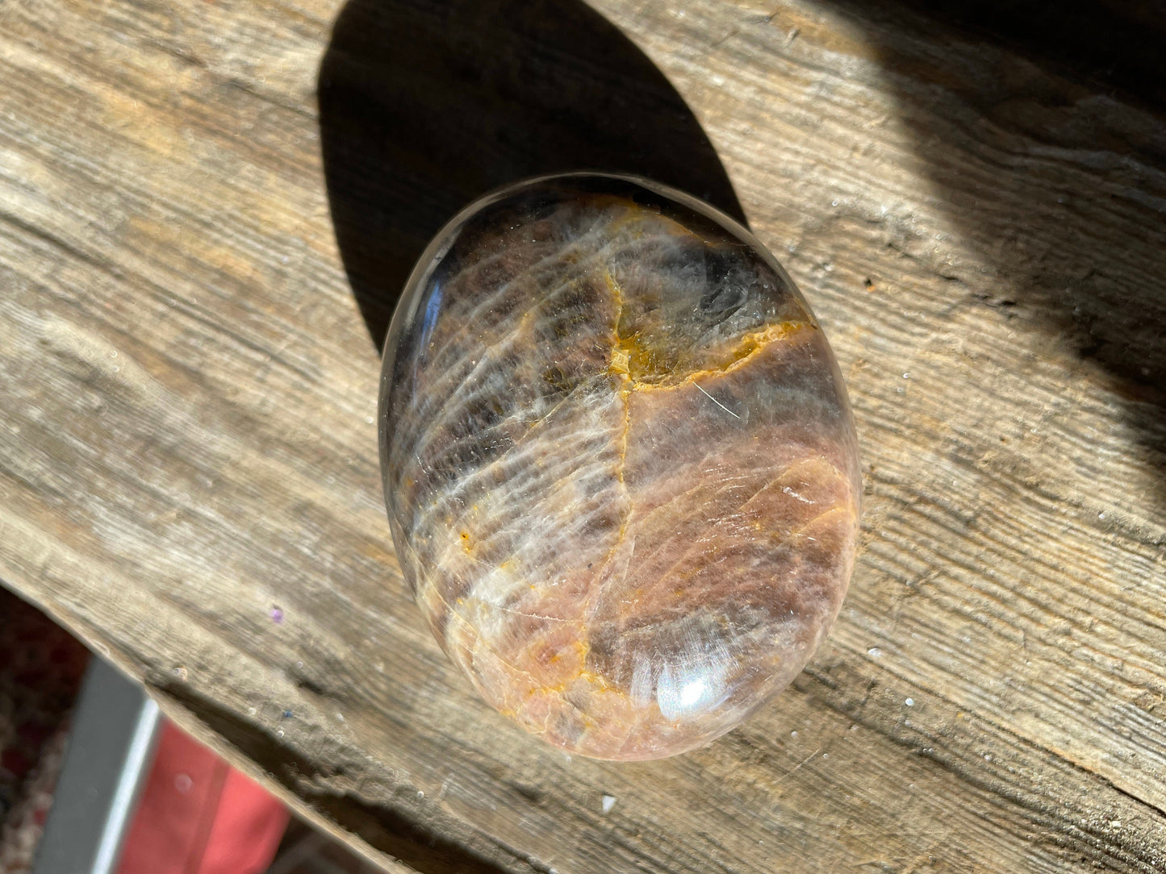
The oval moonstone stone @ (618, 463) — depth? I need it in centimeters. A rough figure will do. Around 12cm.
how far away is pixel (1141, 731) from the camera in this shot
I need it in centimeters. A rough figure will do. About 15cm.
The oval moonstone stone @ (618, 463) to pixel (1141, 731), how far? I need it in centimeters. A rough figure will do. That's roughly 9cm.
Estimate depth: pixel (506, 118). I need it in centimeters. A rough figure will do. 16cm from the camera.
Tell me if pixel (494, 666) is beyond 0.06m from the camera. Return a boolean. True
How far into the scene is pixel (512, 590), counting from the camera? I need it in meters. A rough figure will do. 0.12m.
